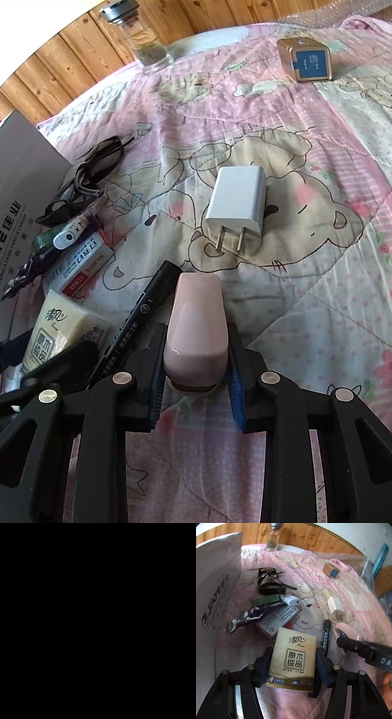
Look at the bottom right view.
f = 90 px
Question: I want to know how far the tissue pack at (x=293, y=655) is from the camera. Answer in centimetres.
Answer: ~9.6 cm

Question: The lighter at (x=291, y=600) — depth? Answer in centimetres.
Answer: ~12.7 cm

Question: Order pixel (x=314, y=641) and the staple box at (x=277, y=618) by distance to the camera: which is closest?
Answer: pixel (x=314, y=641)

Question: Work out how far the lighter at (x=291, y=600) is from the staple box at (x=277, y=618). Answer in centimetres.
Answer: ~3.3 cm

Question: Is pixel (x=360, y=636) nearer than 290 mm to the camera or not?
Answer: yes

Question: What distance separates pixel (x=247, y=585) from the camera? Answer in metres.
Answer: ~0.177 m

